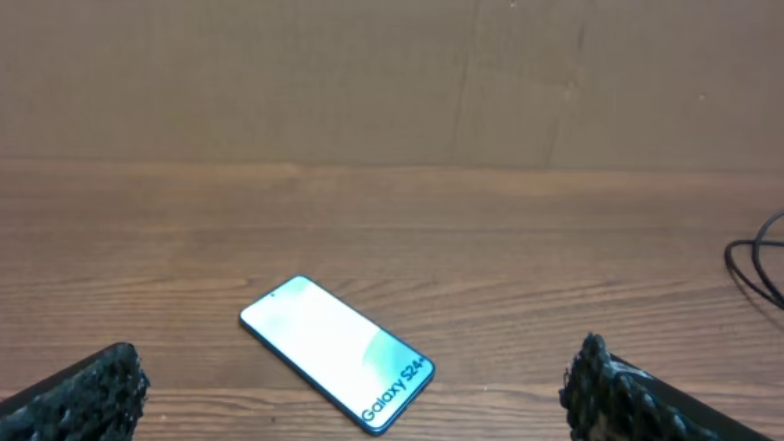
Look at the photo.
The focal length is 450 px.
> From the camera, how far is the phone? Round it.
Somewhere near 33 cm.
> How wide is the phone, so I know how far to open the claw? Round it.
It's about 7 cm across.
